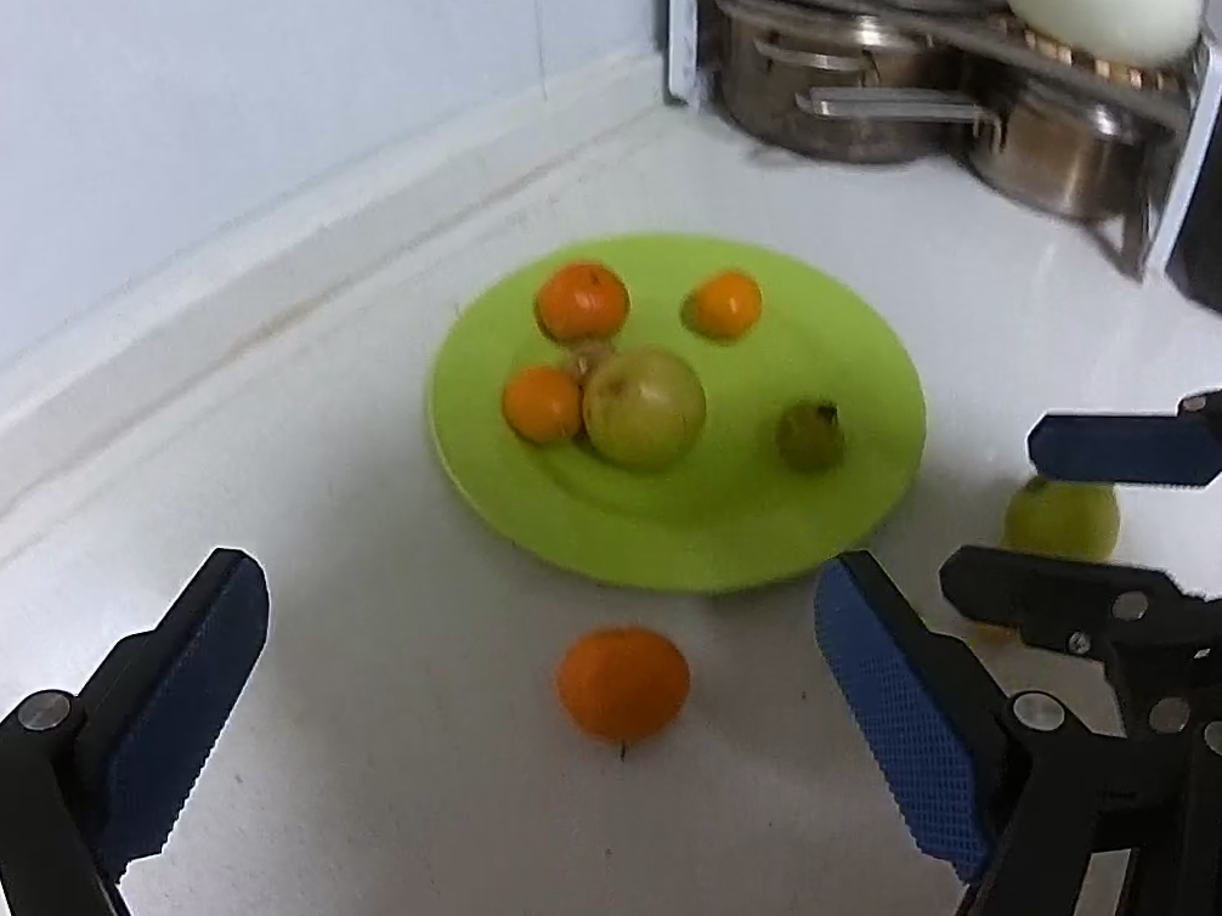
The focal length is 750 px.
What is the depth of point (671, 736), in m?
0.223
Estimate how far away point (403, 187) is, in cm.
42.9
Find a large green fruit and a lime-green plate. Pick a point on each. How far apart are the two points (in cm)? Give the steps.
Large green fruit: at (646, 397), depth ≈ 28.1 cm
Lime-green plate: at (728, 518), depth ≈ 28.0 cm
Difference across the image ≈ 5.8 cm
Depth difference = 28.1 - 28.0 = 0.1 cm
Distance = √(difference across the image² + depth difference²) = √(5.8² + 0.1²) = 5.8 cm
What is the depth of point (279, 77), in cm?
35.2
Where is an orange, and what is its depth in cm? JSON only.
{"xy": [626, 677], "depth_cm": 20.7}
